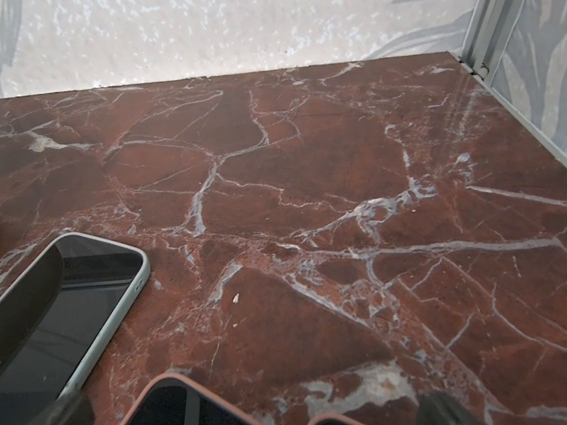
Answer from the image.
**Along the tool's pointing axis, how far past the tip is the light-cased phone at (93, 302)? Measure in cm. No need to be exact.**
10 centimeters.

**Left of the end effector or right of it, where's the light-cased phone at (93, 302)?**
Left.

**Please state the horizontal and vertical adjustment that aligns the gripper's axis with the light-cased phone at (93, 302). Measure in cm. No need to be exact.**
Left: 10 centimeters; down: 5 centimeters.

